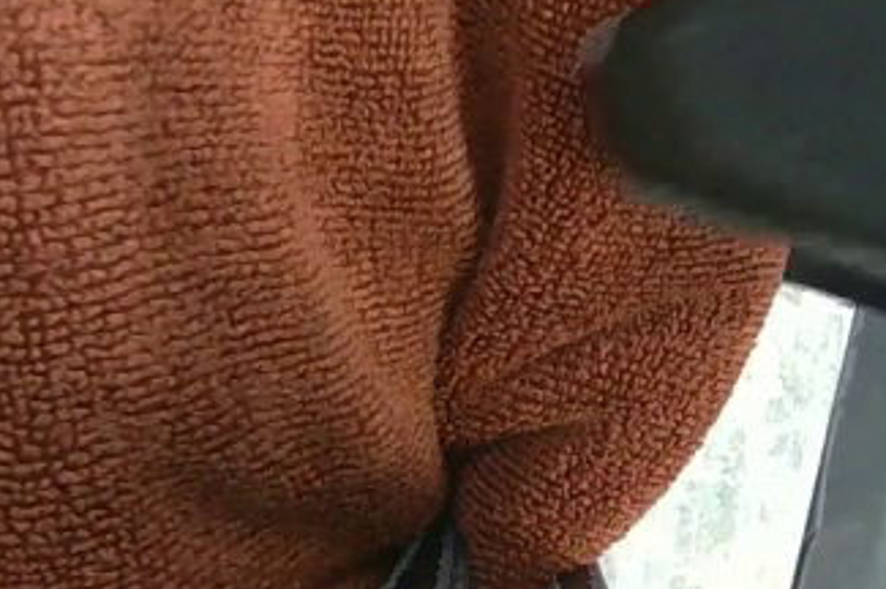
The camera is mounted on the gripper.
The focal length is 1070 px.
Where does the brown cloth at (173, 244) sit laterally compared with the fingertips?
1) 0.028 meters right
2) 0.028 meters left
2
